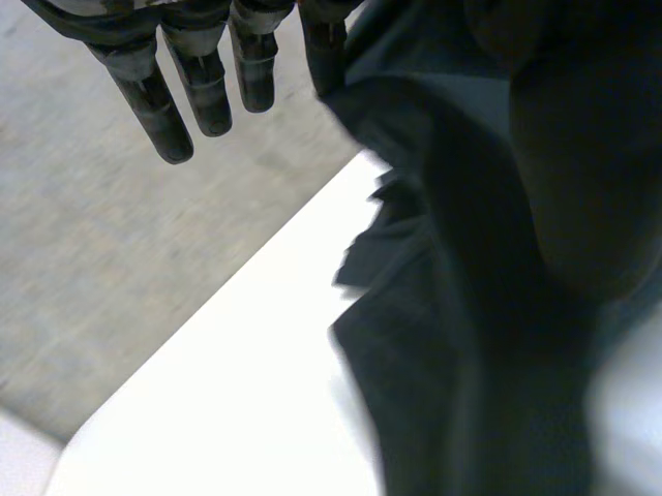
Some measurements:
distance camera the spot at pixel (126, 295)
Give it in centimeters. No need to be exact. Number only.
69
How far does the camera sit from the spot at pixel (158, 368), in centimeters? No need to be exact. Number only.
63
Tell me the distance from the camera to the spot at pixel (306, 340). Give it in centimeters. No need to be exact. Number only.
38
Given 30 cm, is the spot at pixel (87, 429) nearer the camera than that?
no
